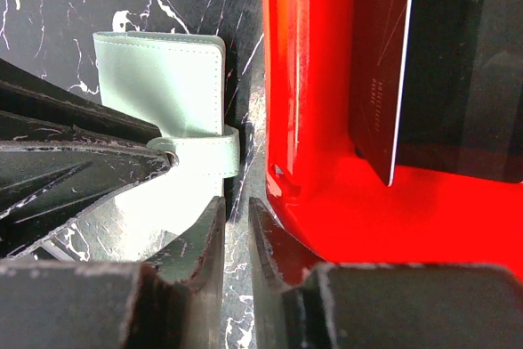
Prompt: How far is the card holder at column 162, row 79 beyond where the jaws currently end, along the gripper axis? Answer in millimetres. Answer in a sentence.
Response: Depth-wise, along the approach, the card holder at column 162, row 79 lies in front of the fingers by 52 mm.

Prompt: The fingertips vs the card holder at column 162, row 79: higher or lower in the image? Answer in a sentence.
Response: The fingertips are lower in the image.

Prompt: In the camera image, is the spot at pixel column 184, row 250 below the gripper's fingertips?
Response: Yes.

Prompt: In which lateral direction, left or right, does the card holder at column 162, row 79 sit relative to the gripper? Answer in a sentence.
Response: To center on the card holder at column 162, row 79, the arm must translate left.

